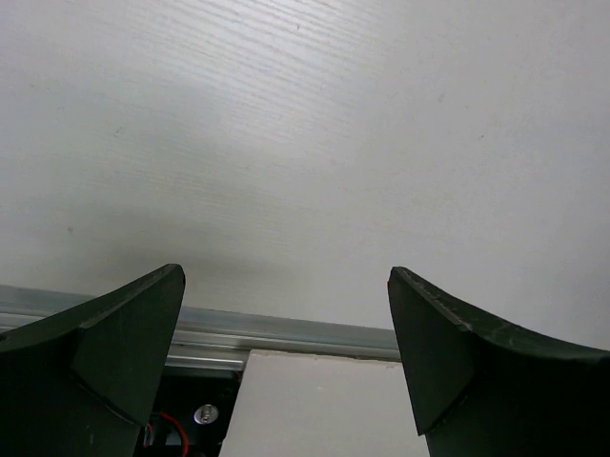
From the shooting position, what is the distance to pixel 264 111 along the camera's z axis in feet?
0.83

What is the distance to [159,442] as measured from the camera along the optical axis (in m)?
0.30

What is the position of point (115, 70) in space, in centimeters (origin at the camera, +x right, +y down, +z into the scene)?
(-10.8, -9.6, 22.1)

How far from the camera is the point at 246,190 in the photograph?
26.5 cm

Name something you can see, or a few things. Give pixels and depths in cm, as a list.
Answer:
- aluminium rail [305,335]: 32.7 cm

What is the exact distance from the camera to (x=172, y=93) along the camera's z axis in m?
0.23

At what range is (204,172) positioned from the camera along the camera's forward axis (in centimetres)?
25.3

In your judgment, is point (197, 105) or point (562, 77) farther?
point (562, 77)

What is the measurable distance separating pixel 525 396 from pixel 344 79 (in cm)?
23.9

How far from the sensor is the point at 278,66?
0.804 feet

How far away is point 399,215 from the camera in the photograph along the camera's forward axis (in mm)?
306

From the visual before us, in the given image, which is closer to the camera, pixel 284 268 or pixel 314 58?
pixel 314 58

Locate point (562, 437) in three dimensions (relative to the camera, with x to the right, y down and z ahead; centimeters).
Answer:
(4.0, 3.1, 5.7)

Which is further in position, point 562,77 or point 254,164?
point 562,77

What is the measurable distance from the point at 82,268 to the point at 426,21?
0.963 ft

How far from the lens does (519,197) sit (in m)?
0.34

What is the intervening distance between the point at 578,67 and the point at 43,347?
1.320 feet

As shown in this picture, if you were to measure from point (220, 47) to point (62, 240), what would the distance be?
161mm
